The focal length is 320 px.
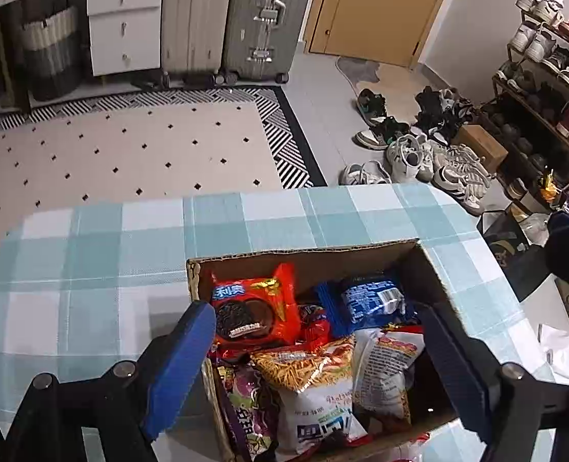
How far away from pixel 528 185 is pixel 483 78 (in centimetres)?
90.0

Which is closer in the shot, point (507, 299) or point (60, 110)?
point (507, 299)

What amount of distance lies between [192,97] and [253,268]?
51.76 inches

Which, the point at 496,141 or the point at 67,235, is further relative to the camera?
the point at 496,141

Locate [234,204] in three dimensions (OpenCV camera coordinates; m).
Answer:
(-0.063, -0.032, 0.392)

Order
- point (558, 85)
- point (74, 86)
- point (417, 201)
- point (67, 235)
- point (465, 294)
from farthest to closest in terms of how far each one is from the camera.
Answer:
point (74, 86) → point (558, 85) → point (417, 201) → point (465, 294) → point (67, 235)

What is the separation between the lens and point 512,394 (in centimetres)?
5.7

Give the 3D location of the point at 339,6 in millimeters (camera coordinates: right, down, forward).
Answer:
(314, -1446, 1636)

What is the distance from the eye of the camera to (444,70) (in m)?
1.914

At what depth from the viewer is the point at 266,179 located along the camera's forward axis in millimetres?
1067

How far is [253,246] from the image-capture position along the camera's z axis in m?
0.360

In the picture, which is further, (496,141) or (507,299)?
(496,141)

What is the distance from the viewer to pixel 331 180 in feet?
3.677

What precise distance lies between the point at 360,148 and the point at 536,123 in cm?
98.3

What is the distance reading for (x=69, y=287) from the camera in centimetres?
28.5

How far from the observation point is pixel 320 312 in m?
0.252

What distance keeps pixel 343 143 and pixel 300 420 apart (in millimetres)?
1227

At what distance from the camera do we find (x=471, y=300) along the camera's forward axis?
357 mm

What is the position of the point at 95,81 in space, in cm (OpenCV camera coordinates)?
(-102.2, -76.0, 130.6)

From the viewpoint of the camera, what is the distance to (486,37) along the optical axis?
4.802ft

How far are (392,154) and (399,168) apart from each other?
0.341ft

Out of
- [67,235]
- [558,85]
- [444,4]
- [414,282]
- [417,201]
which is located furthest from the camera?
[444,4]

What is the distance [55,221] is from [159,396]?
14.43 inches
